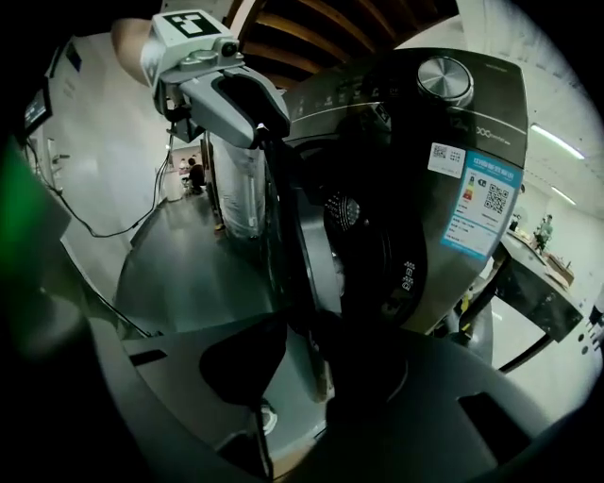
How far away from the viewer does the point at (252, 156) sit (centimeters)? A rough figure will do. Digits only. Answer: 66
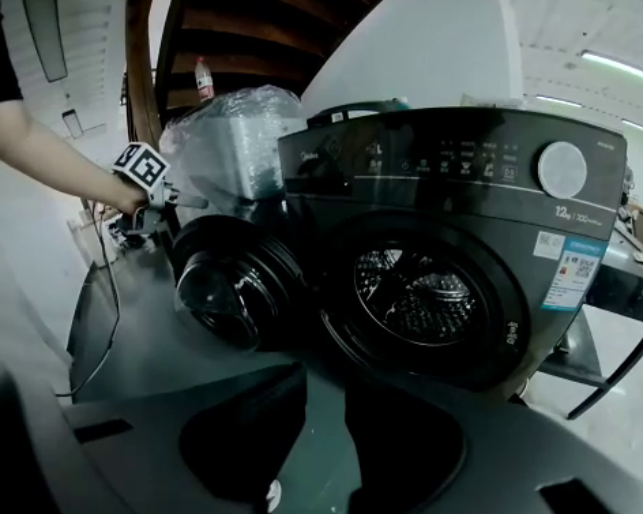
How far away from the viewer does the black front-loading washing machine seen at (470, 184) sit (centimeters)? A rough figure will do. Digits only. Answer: 22
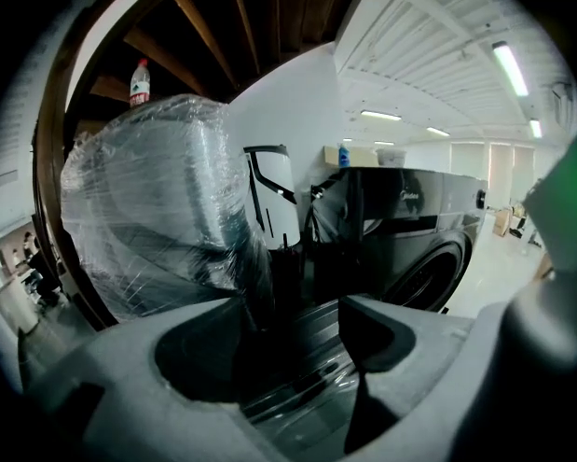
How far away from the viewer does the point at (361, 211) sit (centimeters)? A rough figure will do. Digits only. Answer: 23
